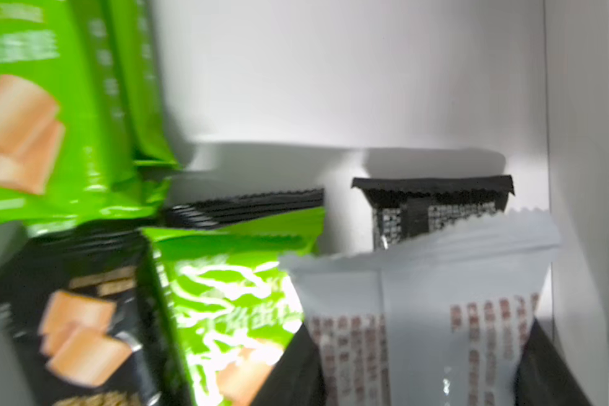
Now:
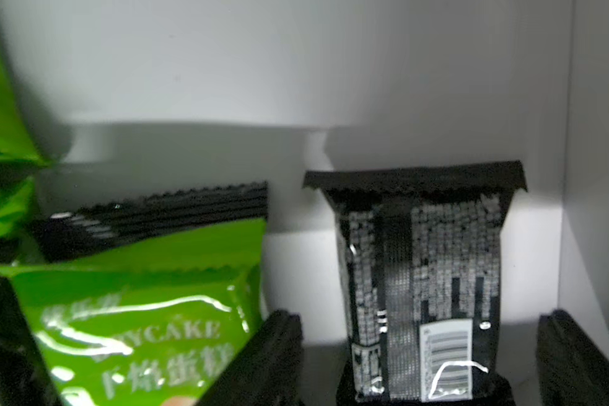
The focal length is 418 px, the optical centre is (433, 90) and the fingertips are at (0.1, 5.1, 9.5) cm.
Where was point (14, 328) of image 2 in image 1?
[152, 279]
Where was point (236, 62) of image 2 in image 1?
[309, 101]
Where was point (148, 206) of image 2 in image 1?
[241, 202]
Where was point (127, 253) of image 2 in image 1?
[229, 230]
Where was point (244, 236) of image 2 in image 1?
[310, 217]
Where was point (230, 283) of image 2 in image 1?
[300, 252]
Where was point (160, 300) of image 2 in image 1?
[252, 262]
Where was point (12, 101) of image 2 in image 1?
[162, 125]
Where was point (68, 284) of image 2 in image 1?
[194, 244]
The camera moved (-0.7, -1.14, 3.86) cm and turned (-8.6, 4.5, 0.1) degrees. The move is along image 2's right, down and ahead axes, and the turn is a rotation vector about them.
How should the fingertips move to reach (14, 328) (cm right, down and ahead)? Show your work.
Match in image 1: (152, 279)
Lens distortion: small
With the camera's turn undone = (152, 279) rotated by (8.6, -4.5, -0.1) degrees = (120, 217)
Parallax in y = 217 - 328 = -111 px
Pixels from centre = 217 - 90 = 127 px
Depth = (focal length · move down - pixels from centre · move ahead) / parallax = (418 · (-1.14) - 127 · 3.86) / (-111) = (-476.52 - 490.22) / (-111) = -966.74 / (-111) = 8.7 cm
Right of the camera ≈ -8.8 cm
Down from the camera ≈ 4.7 cm
Offset = (right, down, depth) - fingertips = (-8.8, 4.7, 8.7) - (0.1, 5.1, 9.5) = (-8.9, -0.4, -0.8) cm
Between the fingers? no
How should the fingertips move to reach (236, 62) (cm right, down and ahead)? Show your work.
Match in image 1: (309, 101)
Lens distortion: small
With the camera's turn undone = (309, 101) rotated by (8.6, -4.5, -0.1) degrees = (271, 38)
Parallax in x = 271 - 236 = 35 px
Pixels from centre = 271 - 433 = -162 px
Depth = (focal length · move right - pixels from centre · move ahead) / parallax = (418 · (-0.7) - (-162) · 3.86) / 35 = (-292.6 - (-625.32)) / 35 = 332.72 / 35 = 9.5 cm
Right of the camera = (x - centre x) · depth / focal length = (236 - 433) · 9.5 / 418 = -4.5 cm
Down from the camera = (y - centre y) · depth / focal length = (62 - 90) · 9.5 / 418 = -0.6 cm
Offset = (right, down, depth) - fingertips = (-4.5, -0.6, 9.5) - (0.1, 5.1, 9.5) = (-4.6, -5.7, 0.0) cm
Between the fingers? no
